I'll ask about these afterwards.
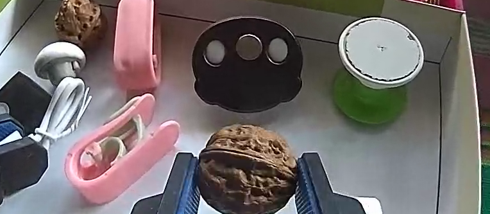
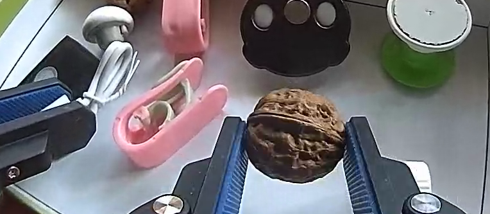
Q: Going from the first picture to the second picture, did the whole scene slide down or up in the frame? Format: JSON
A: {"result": "up"}
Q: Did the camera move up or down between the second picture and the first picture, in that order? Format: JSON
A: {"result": "up"}
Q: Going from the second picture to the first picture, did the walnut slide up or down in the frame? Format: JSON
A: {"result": "down"}
